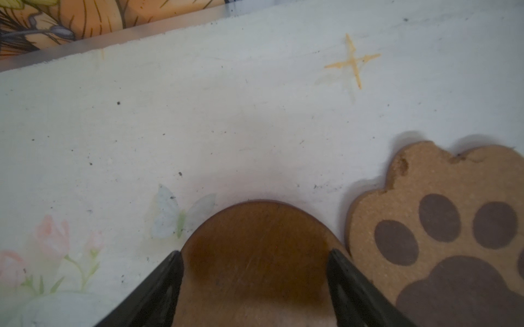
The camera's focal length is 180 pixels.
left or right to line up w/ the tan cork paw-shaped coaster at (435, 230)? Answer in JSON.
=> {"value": "right"}
